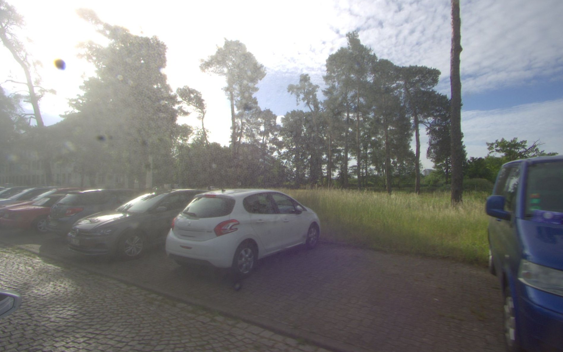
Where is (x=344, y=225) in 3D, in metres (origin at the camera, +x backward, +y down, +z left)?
(-9.21, 1.49, -2.00)

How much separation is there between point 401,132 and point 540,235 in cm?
4327

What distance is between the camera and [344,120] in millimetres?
45117

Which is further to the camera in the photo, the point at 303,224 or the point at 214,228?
the point at 303,224

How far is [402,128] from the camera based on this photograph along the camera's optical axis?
157 ft

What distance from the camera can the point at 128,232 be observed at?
6.25 metres

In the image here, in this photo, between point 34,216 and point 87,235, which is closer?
point 87,235

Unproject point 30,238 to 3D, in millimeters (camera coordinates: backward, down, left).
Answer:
(-8817, 1824, 7601)

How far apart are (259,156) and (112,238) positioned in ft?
193

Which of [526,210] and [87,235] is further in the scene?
[87,235]

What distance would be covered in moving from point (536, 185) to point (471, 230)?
4083 millimetres

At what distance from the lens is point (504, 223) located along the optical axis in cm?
333

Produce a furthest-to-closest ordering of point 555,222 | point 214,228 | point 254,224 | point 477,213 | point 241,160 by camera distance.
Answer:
point 241,160, point 477,213, point 254,224, point 214,228, point 555,222

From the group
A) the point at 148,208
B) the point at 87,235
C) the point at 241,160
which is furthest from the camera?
the point at 241,160

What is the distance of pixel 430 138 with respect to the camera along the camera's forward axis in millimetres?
44523

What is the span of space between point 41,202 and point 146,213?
6503 millimetres

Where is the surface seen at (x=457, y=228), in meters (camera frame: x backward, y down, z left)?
(-7.85, 1.36, -4.72)

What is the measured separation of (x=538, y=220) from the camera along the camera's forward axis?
2.71 m

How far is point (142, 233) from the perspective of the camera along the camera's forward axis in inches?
263

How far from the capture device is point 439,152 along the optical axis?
4117cm

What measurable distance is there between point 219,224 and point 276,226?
4.45ft

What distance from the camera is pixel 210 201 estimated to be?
533 centimetres

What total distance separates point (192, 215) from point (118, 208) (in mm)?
3222
